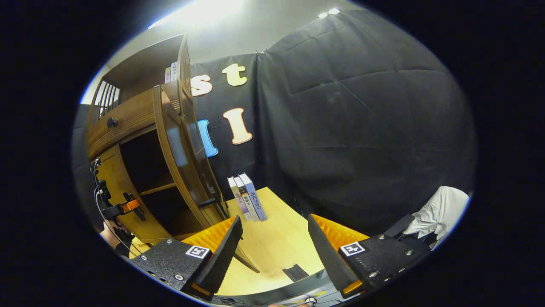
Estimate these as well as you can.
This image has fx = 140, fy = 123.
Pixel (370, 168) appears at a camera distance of 20 in.
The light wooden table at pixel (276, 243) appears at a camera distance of 18 in.
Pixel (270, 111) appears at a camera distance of 39 in.
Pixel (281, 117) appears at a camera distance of 38 in.
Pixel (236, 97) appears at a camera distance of 40 in.
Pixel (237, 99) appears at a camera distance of 40 in.
